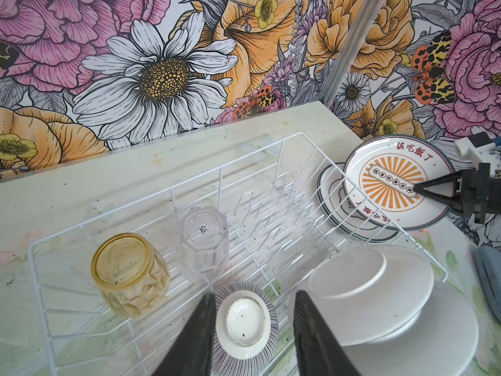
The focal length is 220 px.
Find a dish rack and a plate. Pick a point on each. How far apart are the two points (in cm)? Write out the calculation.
Dish rack: pixel (101, 347), depth ≈ 28.9 cm
Plate: pixel (393, 162), depth ≈ 47.6 cm
Offset in the image plane ≈ 55.6 cm
Depth offset = 47.6 − 28.9 = 18.7 cm
Distance = √(offset in the image plane² + depth offset²) = √(55.6² + 18.7²) = 58.7 cm
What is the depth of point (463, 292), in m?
0.450
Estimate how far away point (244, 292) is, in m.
0.298
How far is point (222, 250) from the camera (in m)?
0.306
